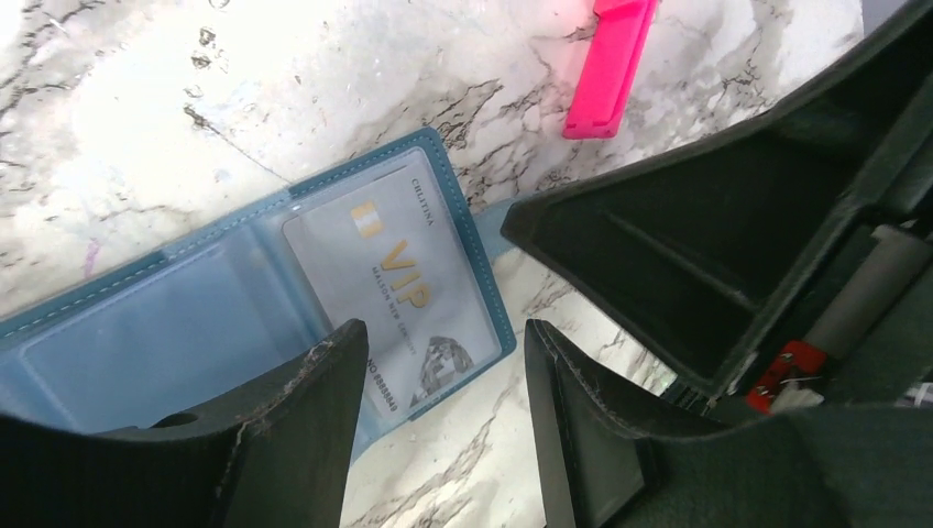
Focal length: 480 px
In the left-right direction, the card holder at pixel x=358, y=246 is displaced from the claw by 3.1 cm to the left.
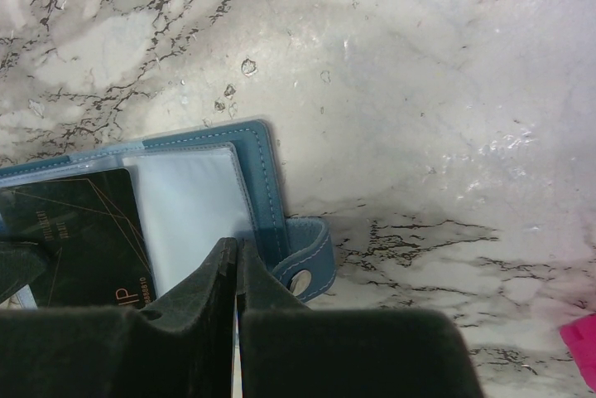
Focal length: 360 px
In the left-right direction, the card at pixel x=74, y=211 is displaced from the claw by 7.7 cm to the left.
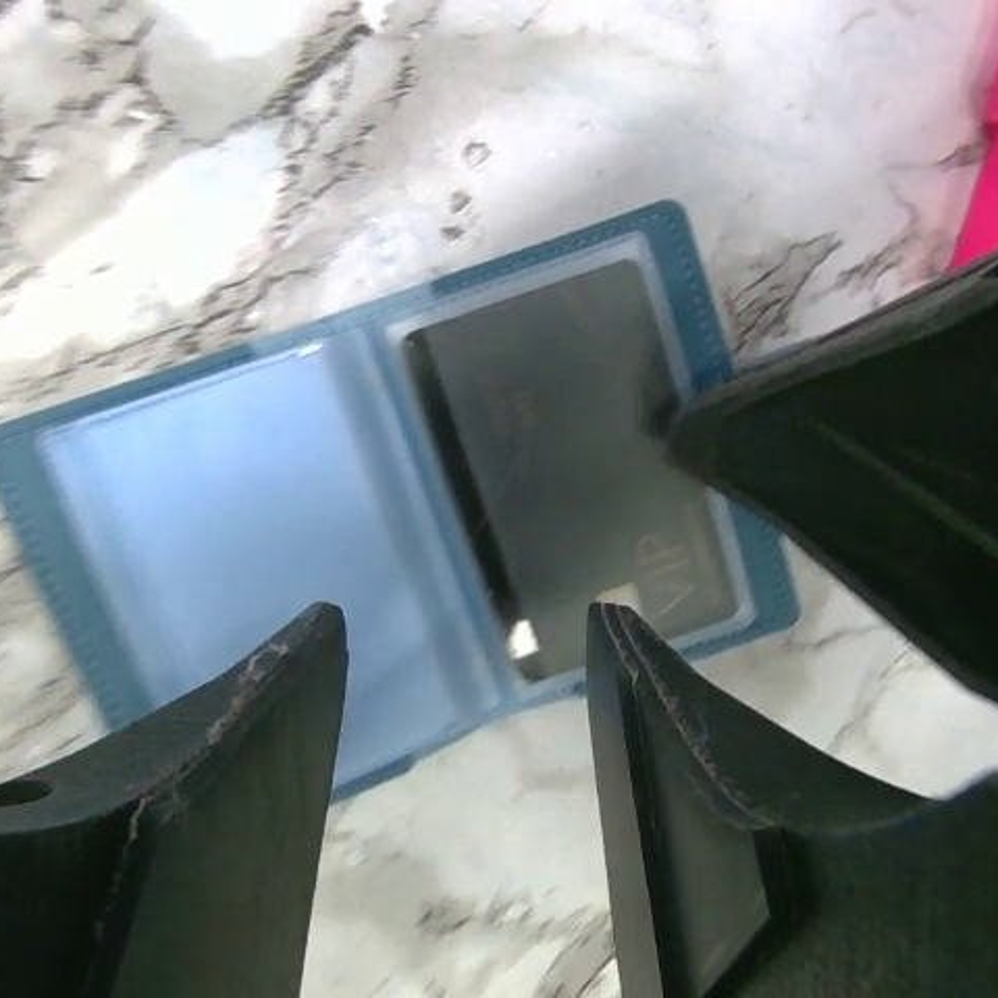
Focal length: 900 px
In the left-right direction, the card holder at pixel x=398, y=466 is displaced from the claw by 1.8 cm to the left.
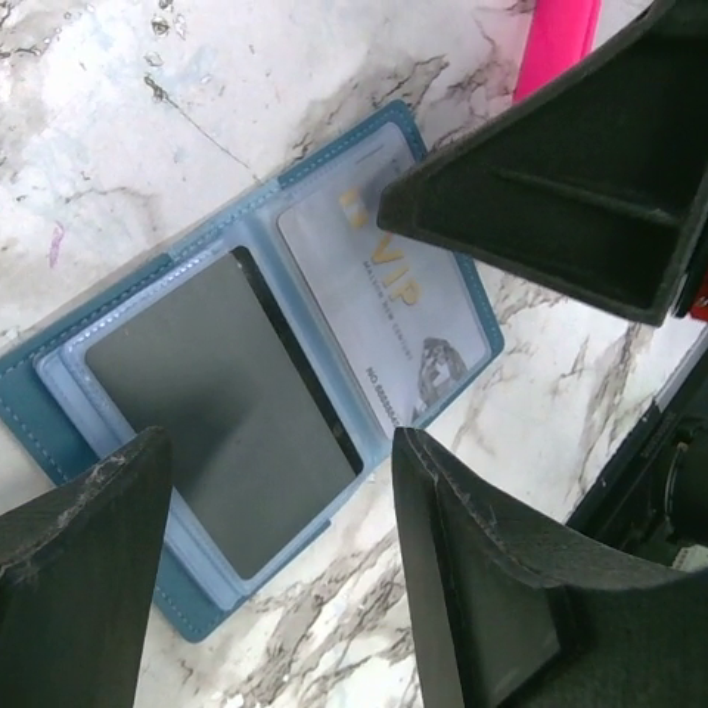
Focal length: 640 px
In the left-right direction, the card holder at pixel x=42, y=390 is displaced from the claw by 6.2 cm to the left.
